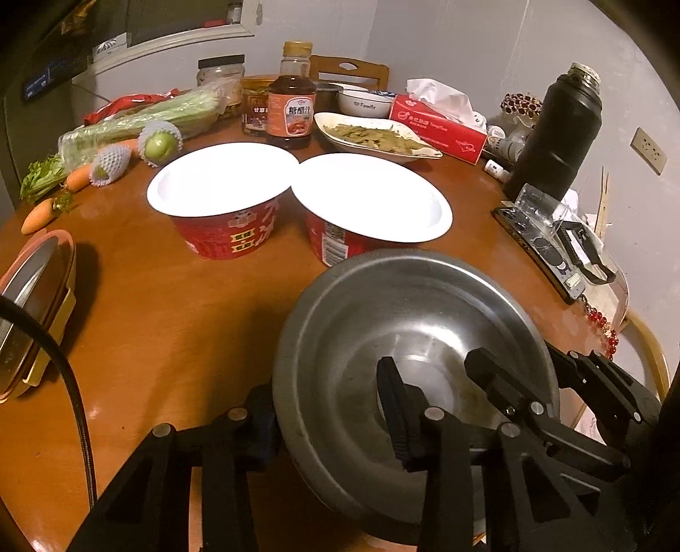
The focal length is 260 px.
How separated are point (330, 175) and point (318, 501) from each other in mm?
202

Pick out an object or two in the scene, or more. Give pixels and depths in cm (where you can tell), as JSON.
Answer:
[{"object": "lidded dish", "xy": [33, 297]}, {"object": "round wooden table", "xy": [169, 322], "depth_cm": 13.6}, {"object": "small white bowl", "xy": [364, 104], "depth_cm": 37.9}, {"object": "tissue box", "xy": [437, 123], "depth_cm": 35.3}, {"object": "wide steel bowl", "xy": [382, 319], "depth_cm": 14.4}, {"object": "sauce bottle", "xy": [291, 114], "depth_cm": 25.6}]

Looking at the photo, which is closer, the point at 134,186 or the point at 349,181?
the point at 349,181

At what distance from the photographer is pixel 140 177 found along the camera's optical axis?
23.1 centimetres

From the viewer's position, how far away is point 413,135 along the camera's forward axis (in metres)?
0.34

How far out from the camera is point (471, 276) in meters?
0.14

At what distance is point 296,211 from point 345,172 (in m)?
0.06

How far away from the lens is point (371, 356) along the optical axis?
0.463 feet

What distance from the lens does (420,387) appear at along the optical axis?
13.8cm

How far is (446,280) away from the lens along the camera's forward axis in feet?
0.47

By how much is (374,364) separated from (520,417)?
0.08 meters

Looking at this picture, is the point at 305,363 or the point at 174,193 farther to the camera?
the point at 174,193

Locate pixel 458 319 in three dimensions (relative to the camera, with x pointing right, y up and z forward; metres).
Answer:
(0.074, -0.014, 0.149)

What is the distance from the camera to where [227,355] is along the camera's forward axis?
13.3cm

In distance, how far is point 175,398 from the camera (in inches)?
4.38

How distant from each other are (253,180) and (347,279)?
11.9 cm

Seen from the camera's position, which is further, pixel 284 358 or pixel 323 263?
pixel 323 263

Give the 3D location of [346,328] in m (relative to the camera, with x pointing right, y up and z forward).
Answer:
(0.004, -0.016, 0.131)
